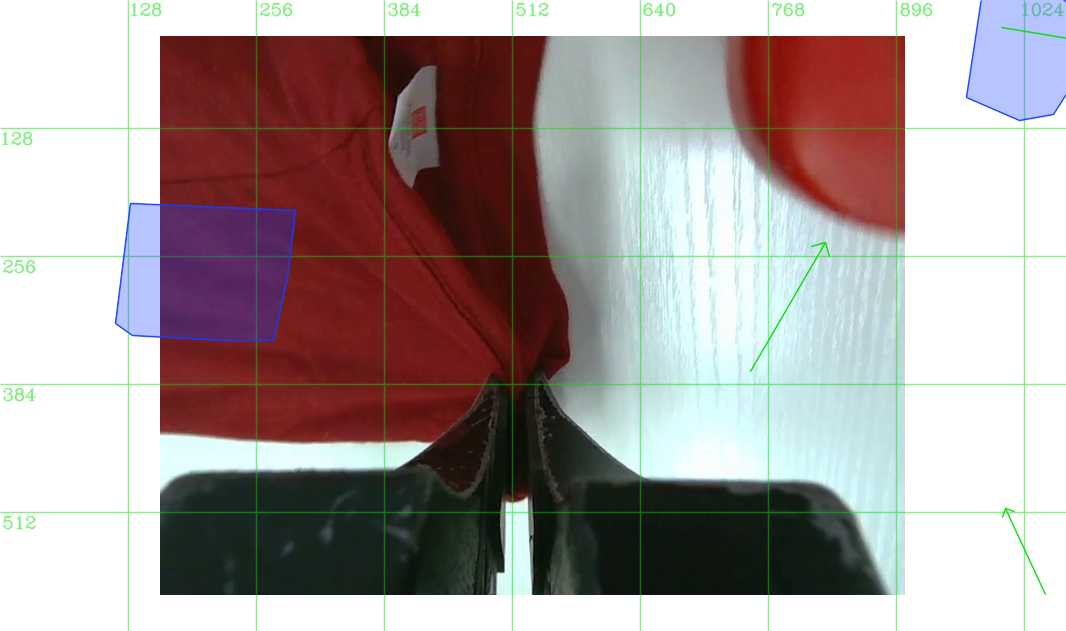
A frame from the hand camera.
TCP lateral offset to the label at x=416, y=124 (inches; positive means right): -1.1
